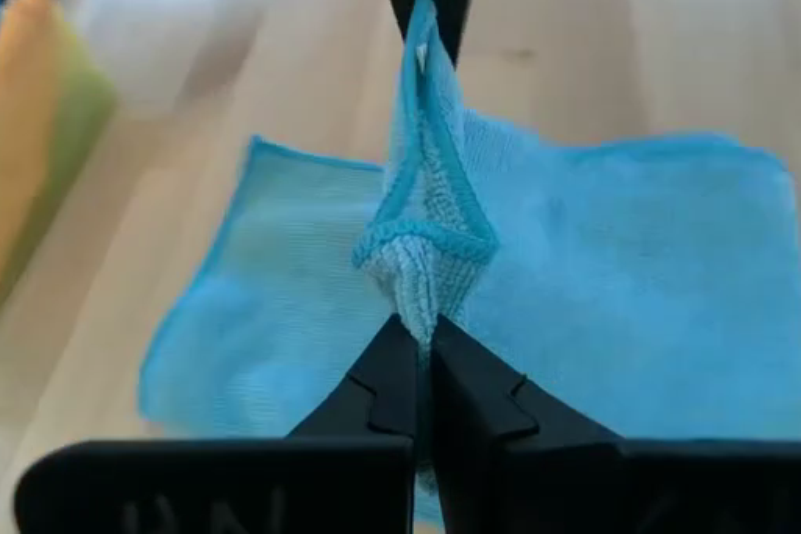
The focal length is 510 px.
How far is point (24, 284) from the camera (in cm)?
30.1
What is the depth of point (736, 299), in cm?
16.7
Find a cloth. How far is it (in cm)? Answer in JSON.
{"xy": [625, 270], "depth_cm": 18.2}
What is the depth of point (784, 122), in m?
0.199
